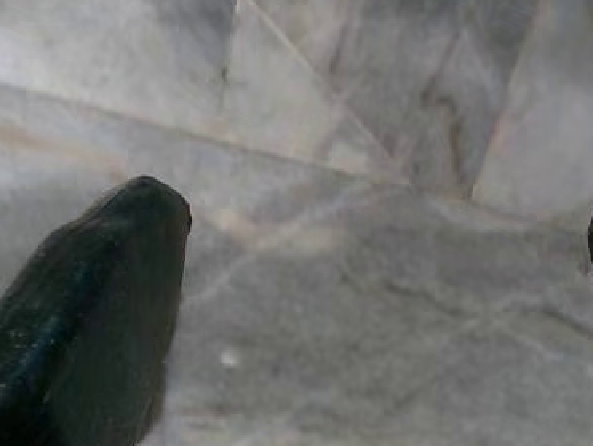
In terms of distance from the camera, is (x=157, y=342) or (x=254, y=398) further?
(x=254, y=398)

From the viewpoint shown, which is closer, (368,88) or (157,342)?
(157,342)

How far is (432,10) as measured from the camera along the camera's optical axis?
0.700m

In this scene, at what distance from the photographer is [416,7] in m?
0.697

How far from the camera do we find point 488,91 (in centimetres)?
71.2

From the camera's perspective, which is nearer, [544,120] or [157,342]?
[157,342]

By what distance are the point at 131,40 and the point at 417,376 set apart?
18.21 inches

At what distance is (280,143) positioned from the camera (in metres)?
0.676

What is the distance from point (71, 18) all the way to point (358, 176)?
0.333 m

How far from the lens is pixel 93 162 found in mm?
648

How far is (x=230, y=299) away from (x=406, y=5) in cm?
36.9

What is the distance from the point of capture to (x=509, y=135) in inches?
28.26

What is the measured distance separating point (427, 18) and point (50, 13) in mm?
394

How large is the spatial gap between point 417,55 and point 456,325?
30.0 cm

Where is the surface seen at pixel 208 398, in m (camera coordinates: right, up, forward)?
(-0.088, -0.177, 0.675)

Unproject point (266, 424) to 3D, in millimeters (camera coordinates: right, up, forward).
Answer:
(-30, -206, 685)

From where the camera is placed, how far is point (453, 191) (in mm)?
707

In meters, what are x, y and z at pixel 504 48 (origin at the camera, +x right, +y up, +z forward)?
(0.237, 0.198, 0.715)

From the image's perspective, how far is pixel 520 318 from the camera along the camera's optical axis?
2.376ft

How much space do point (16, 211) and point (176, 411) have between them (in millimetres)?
251

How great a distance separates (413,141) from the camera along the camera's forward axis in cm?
69.8
